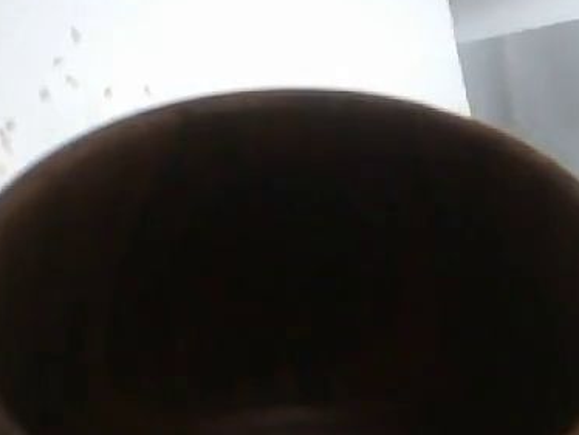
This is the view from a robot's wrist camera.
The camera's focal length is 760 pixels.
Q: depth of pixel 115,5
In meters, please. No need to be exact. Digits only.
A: 0.29
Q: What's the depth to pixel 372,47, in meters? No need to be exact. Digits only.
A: 0.43
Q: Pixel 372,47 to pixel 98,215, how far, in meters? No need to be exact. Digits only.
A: 0.34
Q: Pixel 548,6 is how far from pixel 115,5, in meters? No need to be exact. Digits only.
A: 0.35
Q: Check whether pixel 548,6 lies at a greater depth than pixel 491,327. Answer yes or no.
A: yes
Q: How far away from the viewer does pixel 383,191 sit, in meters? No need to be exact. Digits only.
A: 0.12
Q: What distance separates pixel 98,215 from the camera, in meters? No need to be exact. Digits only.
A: 0.11
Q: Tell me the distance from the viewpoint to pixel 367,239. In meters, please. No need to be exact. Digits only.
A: 0.12
